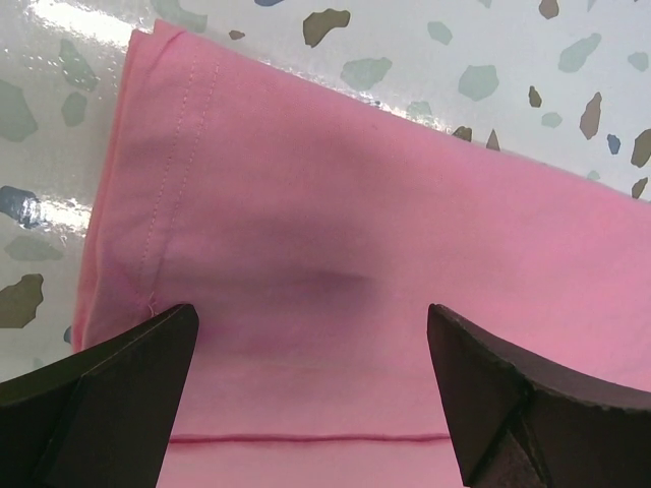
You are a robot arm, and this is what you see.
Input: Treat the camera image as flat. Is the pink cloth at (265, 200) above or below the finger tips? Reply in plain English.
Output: The pink cloth at (265, 200) appears above the finger tips in the camera image.
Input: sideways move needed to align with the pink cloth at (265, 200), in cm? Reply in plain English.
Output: With respect to the gripper tips, the lateral displacement of the pink cloth is 1.6 centimeters left.
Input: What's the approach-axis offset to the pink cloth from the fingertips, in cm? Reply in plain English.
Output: Counting only the direction the gripper points, the pink cloth is ahead of the jaw tips by 2.9 centimeters.
